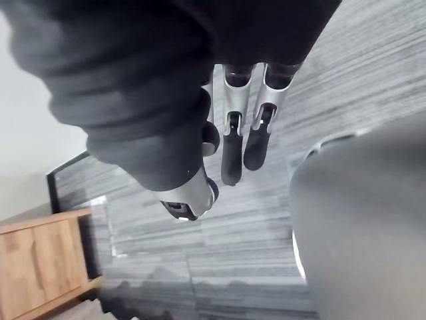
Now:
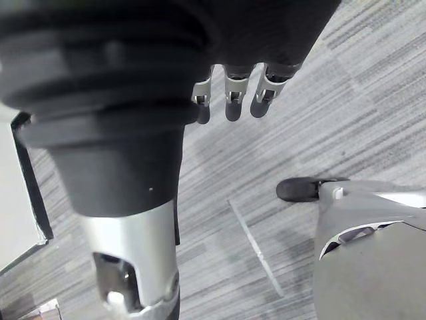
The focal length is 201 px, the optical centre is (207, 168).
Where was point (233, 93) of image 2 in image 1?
moved
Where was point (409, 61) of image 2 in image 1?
out of view
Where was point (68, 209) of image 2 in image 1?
hidden
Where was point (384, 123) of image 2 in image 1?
out of view
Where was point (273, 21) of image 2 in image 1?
on the gripper
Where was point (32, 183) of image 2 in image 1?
hidden
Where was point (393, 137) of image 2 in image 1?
out of view
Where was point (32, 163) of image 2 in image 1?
hidden
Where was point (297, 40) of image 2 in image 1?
on the gripper
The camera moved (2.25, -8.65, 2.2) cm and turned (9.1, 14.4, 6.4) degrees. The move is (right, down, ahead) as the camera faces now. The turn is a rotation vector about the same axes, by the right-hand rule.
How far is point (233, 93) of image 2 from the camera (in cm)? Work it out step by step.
Same point in image 1: it moved, so can't triangulate
Depth by eye ~ 14.3 cm
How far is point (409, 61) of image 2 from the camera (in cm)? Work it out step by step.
Same point in image 1: out of view, so can't triangulate
Depth by eye ~ 48.7 cm
